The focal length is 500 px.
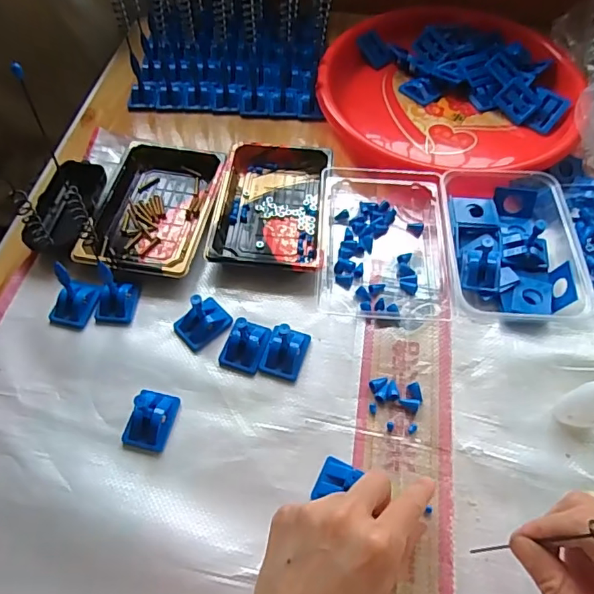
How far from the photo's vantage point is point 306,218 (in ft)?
1.688

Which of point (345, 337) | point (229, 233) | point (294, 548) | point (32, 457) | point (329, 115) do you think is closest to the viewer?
point (294, 548)

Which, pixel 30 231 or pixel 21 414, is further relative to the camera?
pixel 30 231

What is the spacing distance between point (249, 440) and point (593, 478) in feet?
0.845

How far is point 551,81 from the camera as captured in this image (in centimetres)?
61.6

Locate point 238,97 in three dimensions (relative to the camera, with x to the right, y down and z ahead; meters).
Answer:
(-0.073, -0.246, 0.614)

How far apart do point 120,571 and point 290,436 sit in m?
0.147

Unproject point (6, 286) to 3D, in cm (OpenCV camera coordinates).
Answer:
(-27.3, -1.1, 46.6)

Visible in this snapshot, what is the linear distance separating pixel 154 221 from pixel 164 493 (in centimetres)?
26.7

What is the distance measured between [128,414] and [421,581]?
0.811 ft

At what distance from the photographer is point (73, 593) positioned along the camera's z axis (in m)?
0.333

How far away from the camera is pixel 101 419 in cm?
40.1

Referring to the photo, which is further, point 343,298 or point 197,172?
point 197,172

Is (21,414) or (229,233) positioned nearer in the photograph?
(21,414)

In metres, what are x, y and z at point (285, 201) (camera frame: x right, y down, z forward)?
(-0.012, -0.100, 0.524)

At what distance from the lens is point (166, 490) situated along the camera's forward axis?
37.3 cm

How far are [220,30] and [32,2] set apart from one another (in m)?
0.290

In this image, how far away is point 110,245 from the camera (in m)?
0.496

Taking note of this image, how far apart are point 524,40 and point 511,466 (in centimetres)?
51.8

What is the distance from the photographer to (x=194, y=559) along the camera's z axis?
347 mm

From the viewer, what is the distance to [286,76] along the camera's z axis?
62.4 centimetres

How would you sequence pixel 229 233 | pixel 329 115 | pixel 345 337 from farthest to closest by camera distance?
1. pixel 329 115
2. pixel 229 233
3. pixel 345 337

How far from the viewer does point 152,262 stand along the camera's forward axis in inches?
18.98
